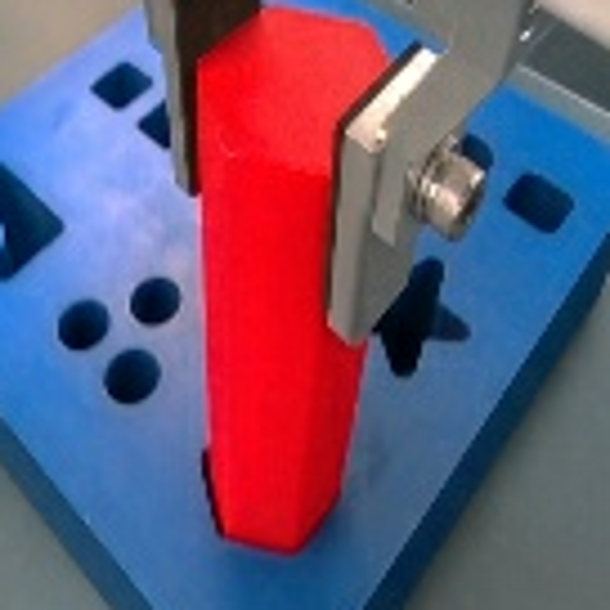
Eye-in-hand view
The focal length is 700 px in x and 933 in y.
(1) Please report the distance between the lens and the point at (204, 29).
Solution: Roughly 0.138 m.
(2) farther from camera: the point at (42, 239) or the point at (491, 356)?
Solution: The point at (42, 239), by depth.
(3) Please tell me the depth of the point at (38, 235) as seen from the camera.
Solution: Roughly 0.294 m from the viewpoint.
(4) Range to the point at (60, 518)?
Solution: It's about 0.231 m away.
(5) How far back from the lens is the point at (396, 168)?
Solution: 0.115 m, roughly.
